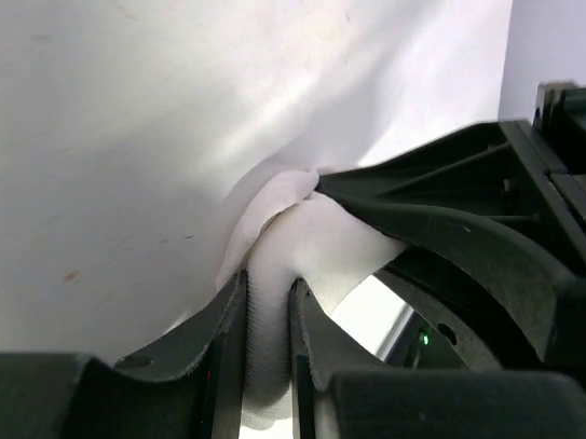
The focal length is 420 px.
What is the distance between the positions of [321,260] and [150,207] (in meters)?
0.059

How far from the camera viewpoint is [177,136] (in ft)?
0.402

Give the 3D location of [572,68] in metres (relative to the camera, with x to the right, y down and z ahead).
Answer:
(0.278, -0.150, 0.426)

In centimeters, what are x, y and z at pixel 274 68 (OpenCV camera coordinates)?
(-0.6, -5.3, 14.9)

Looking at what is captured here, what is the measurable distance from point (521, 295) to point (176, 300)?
10.1 cm

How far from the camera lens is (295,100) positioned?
0.164 m

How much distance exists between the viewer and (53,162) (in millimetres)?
96

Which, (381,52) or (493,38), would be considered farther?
(493,38)

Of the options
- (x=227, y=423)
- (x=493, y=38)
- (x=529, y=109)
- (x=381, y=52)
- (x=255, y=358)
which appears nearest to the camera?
(x=227, y=423)

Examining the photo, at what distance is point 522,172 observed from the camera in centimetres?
12.6

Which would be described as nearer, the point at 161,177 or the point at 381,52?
the point at 161,177

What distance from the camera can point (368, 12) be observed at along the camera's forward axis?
0.190 meters

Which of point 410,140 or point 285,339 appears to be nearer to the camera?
point 285,339

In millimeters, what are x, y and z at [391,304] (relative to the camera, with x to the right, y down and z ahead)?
(77, 67, 329)

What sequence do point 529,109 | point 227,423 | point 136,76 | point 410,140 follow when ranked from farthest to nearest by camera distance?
point 529,109, point 410,140, point 136,76, point 227,423

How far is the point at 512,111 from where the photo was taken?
484 millimetres

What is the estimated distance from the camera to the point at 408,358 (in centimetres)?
36.4

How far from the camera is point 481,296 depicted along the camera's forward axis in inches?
5.19

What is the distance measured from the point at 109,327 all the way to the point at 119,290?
1.1 centimetres

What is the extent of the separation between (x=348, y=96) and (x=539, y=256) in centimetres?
12.4

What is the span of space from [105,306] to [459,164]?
0.123 m

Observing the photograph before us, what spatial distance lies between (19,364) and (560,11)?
19.83 inches

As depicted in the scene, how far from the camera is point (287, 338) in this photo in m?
0.135
